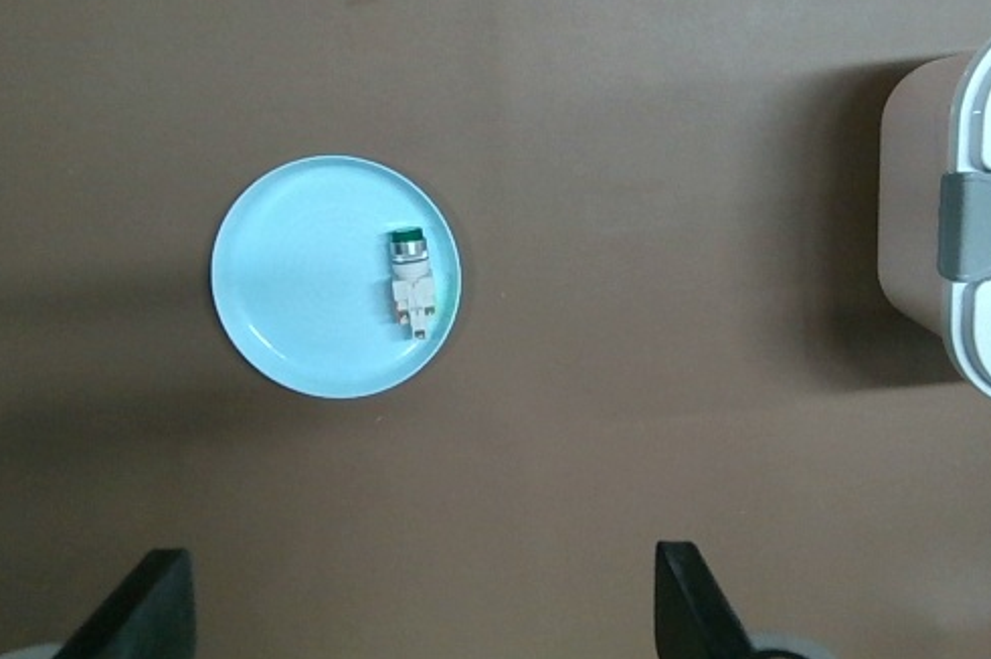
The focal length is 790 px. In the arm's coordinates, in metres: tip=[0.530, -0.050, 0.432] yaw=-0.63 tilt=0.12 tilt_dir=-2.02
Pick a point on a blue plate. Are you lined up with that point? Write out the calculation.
Blue plate: at (302, 243)
Going straight down, the gripper lands at: (451, 233)
Gap right in the picture ≈ -0.113 m
Gap up in the picture ≈ -0.007 m
Picture right, in the arm's axes = (cos(yaw), sin(yaw)) = (cos(-0.63), sin(-0.63)) = (0.808, -0.589)
Picture up, in the arm's axes = (-sin(yaw), cos(yaw)) = (0.589, 0.808)
Move = gap right * picture right + gap up * picture up = -0.113 * (0.808, -0.589) + (-0.007) * (0.589, 0.808) = (-0.095, 0.061) m
Target = tip + move = (0.530, -0.050) + (-0.095, 0.061) = (0.435, 0.011) m
Length of the move = sqrt((-0.095)^2 + 0.061^2) = 0.113 m
Lined up (within 0.02 m)? 0.113 >= 0.02, so no
